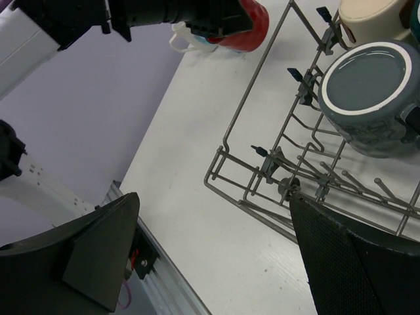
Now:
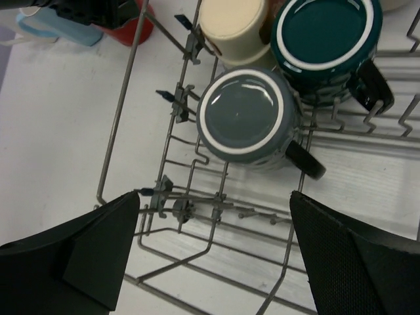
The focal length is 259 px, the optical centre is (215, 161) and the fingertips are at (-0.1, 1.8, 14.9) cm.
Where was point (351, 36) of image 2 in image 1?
out of view
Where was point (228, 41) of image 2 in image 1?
[364, 22]
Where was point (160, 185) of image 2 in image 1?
[273, 154]
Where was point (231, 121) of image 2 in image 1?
[352, 87]
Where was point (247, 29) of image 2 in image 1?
[385, 9]
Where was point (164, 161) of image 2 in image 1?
[281, 135]
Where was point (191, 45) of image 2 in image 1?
[328, 37]
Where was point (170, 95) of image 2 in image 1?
[299, 74]
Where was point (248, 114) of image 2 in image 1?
[371, 80]
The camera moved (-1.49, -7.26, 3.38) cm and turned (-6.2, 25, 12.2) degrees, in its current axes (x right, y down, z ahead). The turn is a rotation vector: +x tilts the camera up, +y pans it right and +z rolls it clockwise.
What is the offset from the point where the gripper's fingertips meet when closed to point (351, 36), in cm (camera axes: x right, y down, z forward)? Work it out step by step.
Match in image 1: out of view, so can't triangulate
Depth ≈ 18.9 cm
Right of the camera ≈ 10.1 cm
Down from the camera ≈ -9.3 cm
Offset = (right, down, depth) - fingertips = (10.1, -9.3, 18.9) - (-0.1, 1.8, 14.9) = (10.2, -11.1, 4.0) cm
If I closed now, would that point be between the fingertips? no
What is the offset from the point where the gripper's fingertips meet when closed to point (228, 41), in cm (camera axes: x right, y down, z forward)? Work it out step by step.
Match in image 1: (364, 22)
Lens distortion: small
Without the rotation = (364, 22) rotated by (6.2, -25, -12.2) degrees = (211, -13)
Parallax in y = -13 - 41 = -54 px
Pixels from centre = -13 - 161 = -174 px
Depth = (focal length · move down - pixels from centre · move ahead) / parallax = (259 · (-7.26) - (-174) · 3.38) / (-54) = (-1880.34 - (-588.12)) / (-54) = -1292.22 / (-54) = 23.9 cm
Right of the camera ≈ 1.3 cm
Down from the camera ≈ -11.2 cm
Offset = (right, down, depth) - fingertips = (1.3, -11.2, 23.9) - (-0.1, 1.8, 14.9) = (1.4, -13.0, 9.0) cm
If I closed now, would that point be between the fingertips? no
